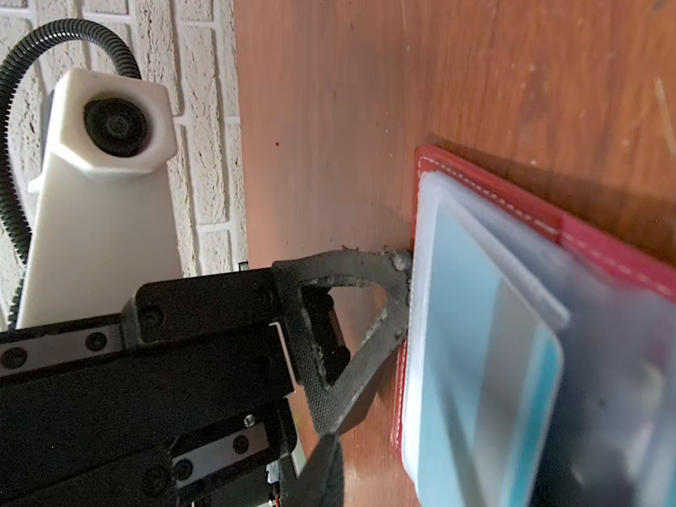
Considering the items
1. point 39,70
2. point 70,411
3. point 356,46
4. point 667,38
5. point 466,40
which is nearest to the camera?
point 667,38

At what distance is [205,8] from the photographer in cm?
56.3

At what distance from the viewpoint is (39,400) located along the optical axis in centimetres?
13.7

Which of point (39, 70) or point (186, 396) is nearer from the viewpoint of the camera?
point (186, 396)

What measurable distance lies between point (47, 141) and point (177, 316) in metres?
0.069

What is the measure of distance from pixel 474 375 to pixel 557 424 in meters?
0.022

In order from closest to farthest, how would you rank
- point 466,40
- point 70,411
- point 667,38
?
point 667,38 < point 466,40 < point 70,411

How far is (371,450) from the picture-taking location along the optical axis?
0.656 feet

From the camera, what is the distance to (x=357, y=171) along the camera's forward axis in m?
0.176

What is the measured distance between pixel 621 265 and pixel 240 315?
0.447 ft

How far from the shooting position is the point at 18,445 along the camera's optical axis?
0.434 ft

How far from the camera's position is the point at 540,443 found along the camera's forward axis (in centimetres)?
7.5

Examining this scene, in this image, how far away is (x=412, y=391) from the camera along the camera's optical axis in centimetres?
13.2

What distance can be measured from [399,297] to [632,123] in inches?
3.20

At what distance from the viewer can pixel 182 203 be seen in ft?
2.145

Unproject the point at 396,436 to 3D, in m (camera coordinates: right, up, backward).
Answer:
(0.023, -0.064, -0.167)

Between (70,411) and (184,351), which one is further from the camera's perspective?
(184,351)

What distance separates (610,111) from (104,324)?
6.10 inches

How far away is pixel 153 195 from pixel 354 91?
0.083m

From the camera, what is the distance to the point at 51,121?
0.158 metres

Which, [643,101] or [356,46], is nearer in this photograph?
[643,101]

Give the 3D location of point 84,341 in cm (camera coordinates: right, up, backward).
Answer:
(-7.5, -2.4, -15.1)

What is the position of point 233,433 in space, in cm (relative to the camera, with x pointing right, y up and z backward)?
(-3.5, -5.9, -16.9)
